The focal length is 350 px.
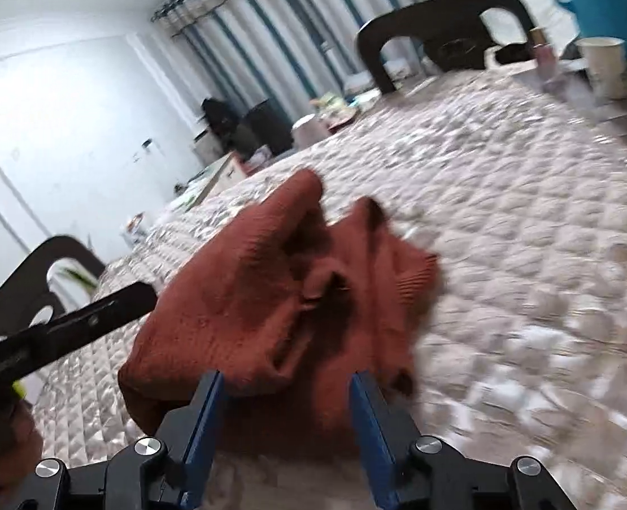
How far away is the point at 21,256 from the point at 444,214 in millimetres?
1833

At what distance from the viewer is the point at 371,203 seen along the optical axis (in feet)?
0.892

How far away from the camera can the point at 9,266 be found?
46.74 inches

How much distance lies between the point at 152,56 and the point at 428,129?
12.446 feet

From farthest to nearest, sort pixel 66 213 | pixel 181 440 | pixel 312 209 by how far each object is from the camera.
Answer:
pixel 66 213
pixel 312 209
pixel 181 440

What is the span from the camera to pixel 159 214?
2365 millimetres

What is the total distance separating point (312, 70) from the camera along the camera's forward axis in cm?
377.9

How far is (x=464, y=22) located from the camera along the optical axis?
1.745 ft

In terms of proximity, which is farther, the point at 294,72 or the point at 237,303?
the point at 294,72

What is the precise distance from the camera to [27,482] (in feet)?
0.153

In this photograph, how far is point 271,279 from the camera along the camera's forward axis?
0.598 ft

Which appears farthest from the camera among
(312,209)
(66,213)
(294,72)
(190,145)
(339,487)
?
(294,72)

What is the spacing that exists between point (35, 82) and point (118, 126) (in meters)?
0.824

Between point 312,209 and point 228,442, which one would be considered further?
point 312,209

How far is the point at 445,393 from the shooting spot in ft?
0.510

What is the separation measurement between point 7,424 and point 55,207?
1.974 metres

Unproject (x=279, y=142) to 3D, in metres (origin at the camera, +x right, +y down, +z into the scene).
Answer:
(-0.377, -1.308, 3.886)

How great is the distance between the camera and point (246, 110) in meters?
4.067

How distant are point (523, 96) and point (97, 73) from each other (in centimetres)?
303.4

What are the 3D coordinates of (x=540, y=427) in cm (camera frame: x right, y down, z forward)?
(10.2, 7.1, 11.5)

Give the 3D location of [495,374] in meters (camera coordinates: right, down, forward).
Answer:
(0.092, 0.056, 0.149)

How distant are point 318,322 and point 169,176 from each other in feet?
9.473

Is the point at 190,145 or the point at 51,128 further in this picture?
the point at 190,145
